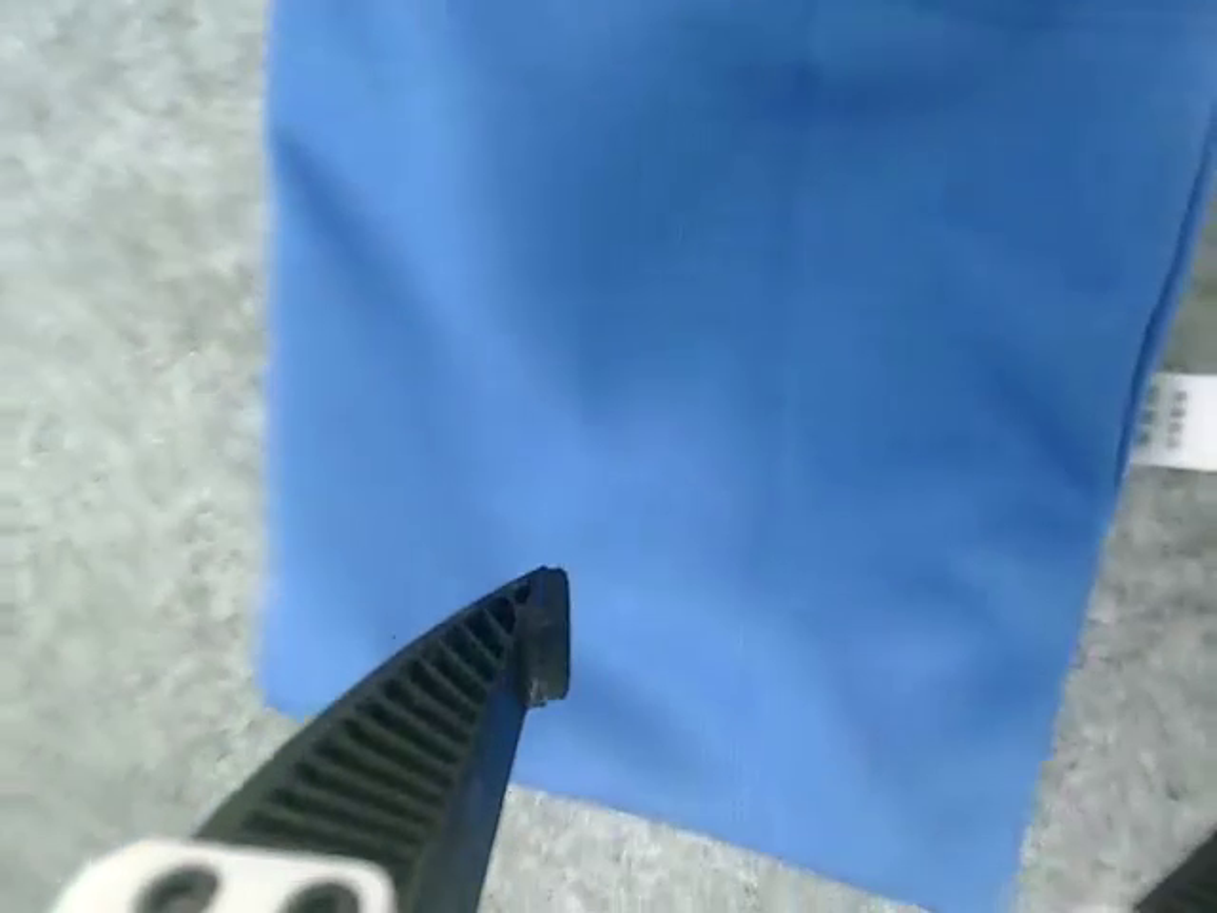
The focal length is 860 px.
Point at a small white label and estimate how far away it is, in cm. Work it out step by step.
Position in the image: (1179, 421)
Opposite edges: (1173, 467), (1177, 374)
Span in pixels = √((1177 - 1173)² + (467 - 374)²) = 93 px
True span ≈ 1.6 cm
Distance = focal length · true span / span in pixels = 860 · 1.6 / 93 = 14.8 cm
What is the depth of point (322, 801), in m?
0.083
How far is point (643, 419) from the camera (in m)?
0.165
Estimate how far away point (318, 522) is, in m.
0.190
